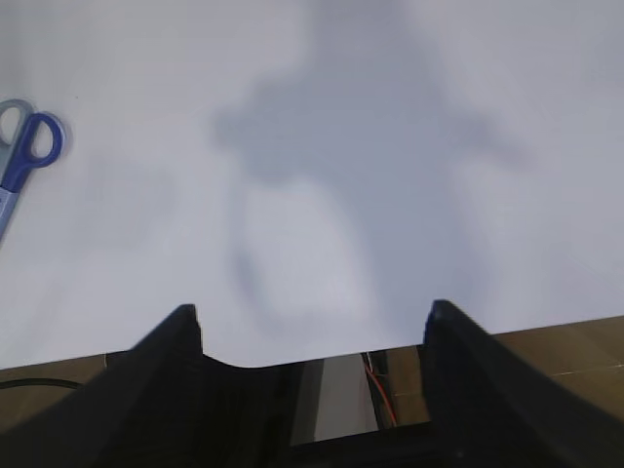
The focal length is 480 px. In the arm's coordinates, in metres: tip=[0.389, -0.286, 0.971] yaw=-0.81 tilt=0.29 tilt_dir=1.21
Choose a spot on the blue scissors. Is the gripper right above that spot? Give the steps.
Blue scissors: at (18, 160)
Where the gripper would land: (340, 207)
Offset right in the picture ≈ -0.207 m
Offset up in the picture ≈ 0.028 m
Picture right, in the arm's axes = (cos(yaw), sin(yaw)) = (cos(-0.81), sin(-0.81)) = (0.689, -0.724)
Picture up, in the arm's axes = (-sin(yaw), cos(yaw)) = (0.724, 0.689)
Move = offset right × picture right + offset up × picture up = -0.207 × (0.689, -0.724) + 0.028 × (0.724, 0.689) = (-0.122, 0.169) m
Goal = tip + move = (0.389, -0.286) + (-0.122, 0.169) = (0.267, -0.117) m
Distance to move = √((-0.122)² + 0.169²) = 0.208 m
Lined up (within 0.02 m)? 0.208 ≥ 0.02, so no
